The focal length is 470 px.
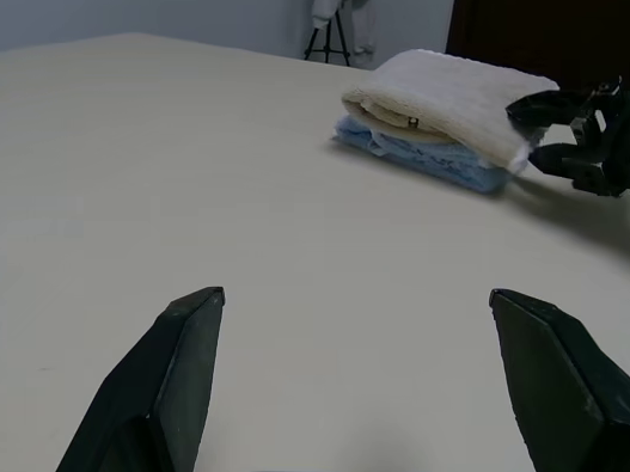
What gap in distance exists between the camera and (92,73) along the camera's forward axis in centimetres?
75.4

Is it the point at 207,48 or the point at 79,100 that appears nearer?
the point at 79,100

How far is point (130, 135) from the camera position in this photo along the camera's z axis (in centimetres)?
51.3

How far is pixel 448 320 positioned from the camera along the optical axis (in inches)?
10.43

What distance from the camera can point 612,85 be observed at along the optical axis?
1.049 ft

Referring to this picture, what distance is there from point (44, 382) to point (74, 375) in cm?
1.3

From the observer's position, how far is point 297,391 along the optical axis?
22.0cm

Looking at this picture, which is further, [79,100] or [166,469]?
[79,100]

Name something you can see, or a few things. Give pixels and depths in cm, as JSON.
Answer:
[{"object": "light blue towel", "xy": [433, 164], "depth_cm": 43.4}]

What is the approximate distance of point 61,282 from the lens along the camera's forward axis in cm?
29.0

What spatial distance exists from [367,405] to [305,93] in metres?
0.531

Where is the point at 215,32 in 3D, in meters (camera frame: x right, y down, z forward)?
(-0.326, -0.666, 1.578)

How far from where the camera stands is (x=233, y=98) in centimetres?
64.2

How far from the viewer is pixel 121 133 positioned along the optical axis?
52.0 centimetres

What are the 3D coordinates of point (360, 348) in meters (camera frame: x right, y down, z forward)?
(0.024, 0.059, 0.245)

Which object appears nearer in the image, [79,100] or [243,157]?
[243,157]

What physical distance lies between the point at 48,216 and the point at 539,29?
2.292 meters

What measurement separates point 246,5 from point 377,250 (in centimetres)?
165.1
